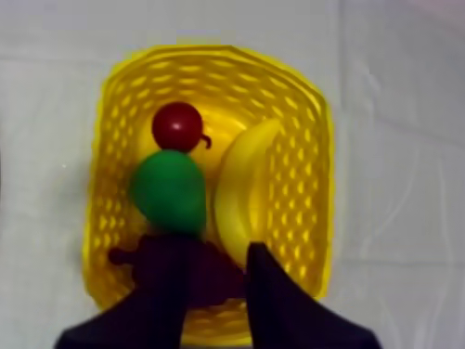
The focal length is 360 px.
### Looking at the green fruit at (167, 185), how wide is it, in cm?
6.3 cm

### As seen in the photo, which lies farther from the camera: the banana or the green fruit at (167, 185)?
the banana

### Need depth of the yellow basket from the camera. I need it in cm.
31.6 cm

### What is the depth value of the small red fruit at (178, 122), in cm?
31.1 cm

